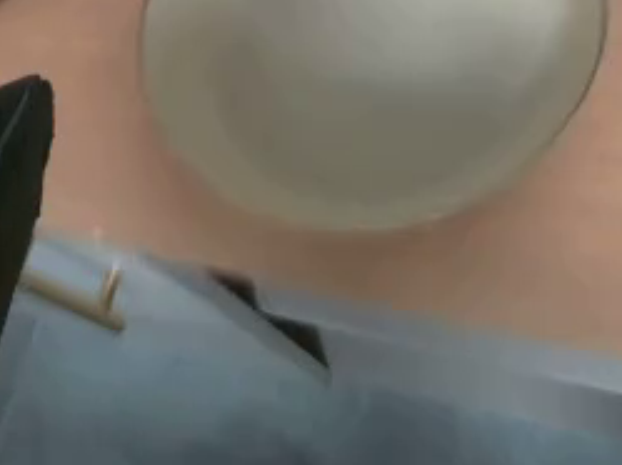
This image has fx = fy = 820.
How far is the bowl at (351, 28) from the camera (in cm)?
27.6
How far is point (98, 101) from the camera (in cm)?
29.9
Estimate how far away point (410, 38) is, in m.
0.289
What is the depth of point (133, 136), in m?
0.290
